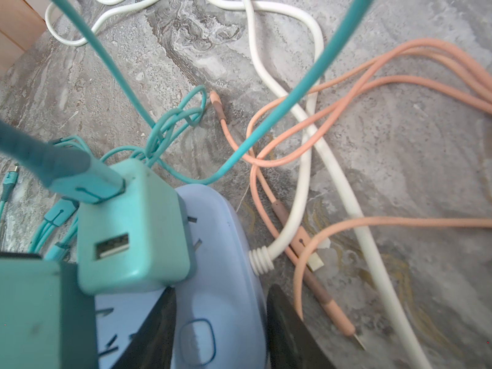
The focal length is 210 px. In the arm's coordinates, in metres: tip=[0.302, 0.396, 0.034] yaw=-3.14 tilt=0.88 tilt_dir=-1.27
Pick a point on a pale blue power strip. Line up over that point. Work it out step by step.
Pale blue power strip: pixel (216, 230)
Spot straight below the gripper: (214, 298)
Error right in the picture ≈ 0.002 m
Error up in the picture ≈ 0.028 m
Picture right, in the arm's axes = (cos(yaw), sin(yaw)) = (cos(-3.14), sin(-3.14)) = (-1.000, -0.002)
Picture up, in the arm's axes = (-sin(yaw), cos(yaw)) = (0.002, -1.000)
Move = error right * picture right + error up * picture up = 0.002 * (-1.000, -0.002) + 0.028 * (0.002, -1.000) = (-0.002, -0.028) m
Target = tip + move = (0.302, 0.396) + (-0.002, -0.028) = (0.300, 0.368) m
Distance to move = sqrt((-0.002)^2 + (-0.028)^2) = 0.028 m
Lined up to begin with (within 0.02 m)? 0.028 >= 0.02, so no
